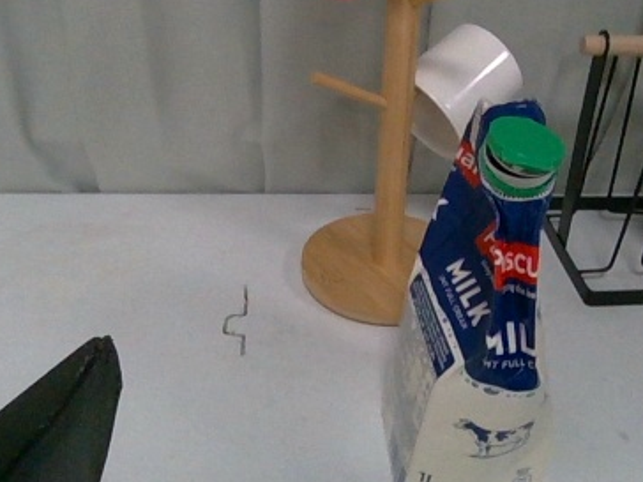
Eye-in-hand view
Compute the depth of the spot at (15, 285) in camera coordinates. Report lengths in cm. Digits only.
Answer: 52.2
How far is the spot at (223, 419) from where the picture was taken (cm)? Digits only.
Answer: 42.0
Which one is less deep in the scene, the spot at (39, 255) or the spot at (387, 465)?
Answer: spot at (387, 465)
